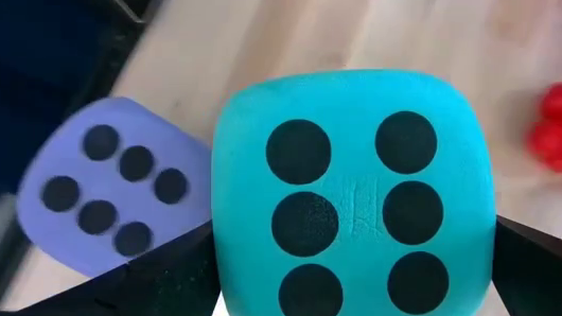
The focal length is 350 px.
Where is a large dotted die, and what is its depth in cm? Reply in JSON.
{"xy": [354, 194], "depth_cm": 9.4}
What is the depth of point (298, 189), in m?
0.093
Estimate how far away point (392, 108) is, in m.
0.095
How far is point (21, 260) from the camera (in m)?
0.220
